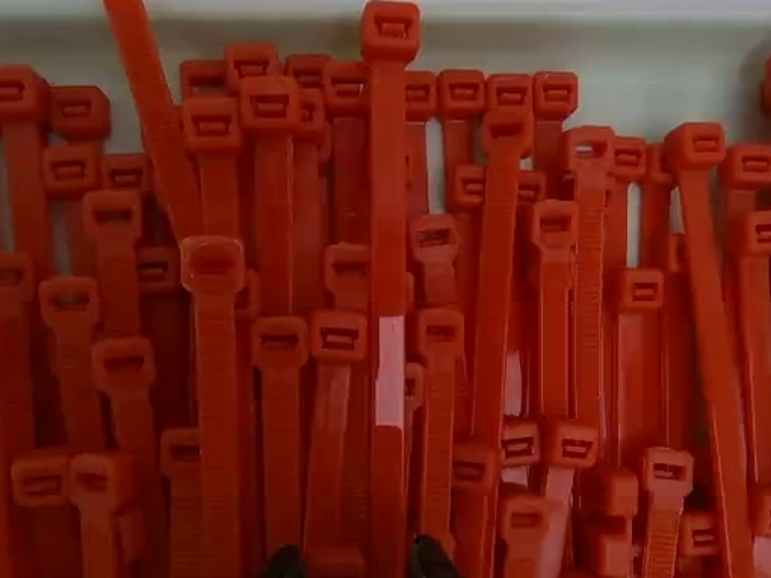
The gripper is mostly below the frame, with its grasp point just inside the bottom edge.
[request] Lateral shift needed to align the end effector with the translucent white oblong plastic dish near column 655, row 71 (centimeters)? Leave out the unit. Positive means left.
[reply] -6.0
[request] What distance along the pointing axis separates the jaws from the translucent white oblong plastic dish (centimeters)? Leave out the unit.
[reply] 6.0
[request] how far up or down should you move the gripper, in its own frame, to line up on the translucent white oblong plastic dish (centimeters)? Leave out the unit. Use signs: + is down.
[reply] -7.2
